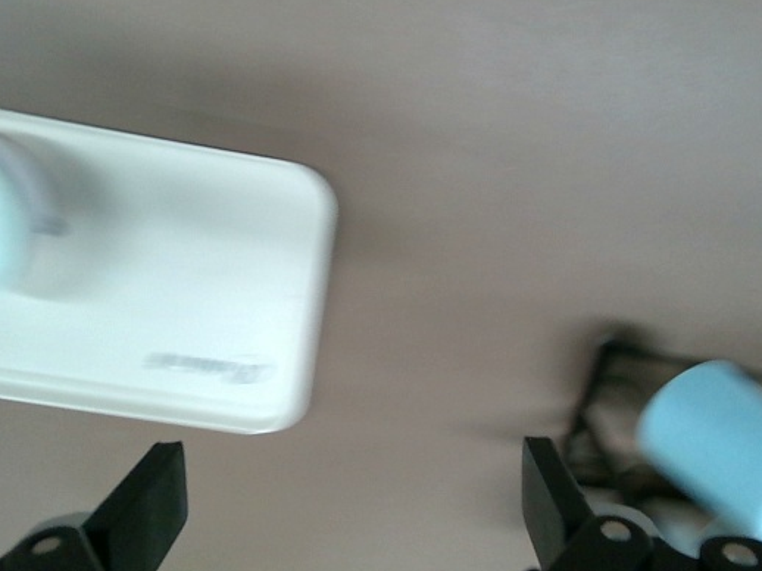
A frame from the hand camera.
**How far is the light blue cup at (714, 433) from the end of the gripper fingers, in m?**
It's 0.263 m.

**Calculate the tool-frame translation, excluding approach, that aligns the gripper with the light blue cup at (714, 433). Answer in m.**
Go 0.197 m to the right and 0.068 m down.

